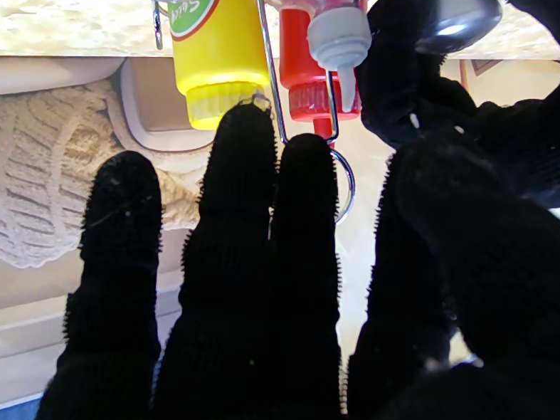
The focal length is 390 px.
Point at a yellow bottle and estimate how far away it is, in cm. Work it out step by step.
Pixel: (218, 41)
Edges: (174, 55), (262, 41)
Span in pixels = sqrt((262 - 174)^2 + (55 - 41)^2) = 89 px
Physical span: about 4.1 cm
Distance from the camera = focal length * physical span / span in pixels = 390 * 4.1 / 89 = 18.0 cm
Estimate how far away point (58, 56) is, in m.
0.402
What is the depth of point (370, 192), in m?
0.543
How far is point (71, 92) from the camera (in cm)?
40.0
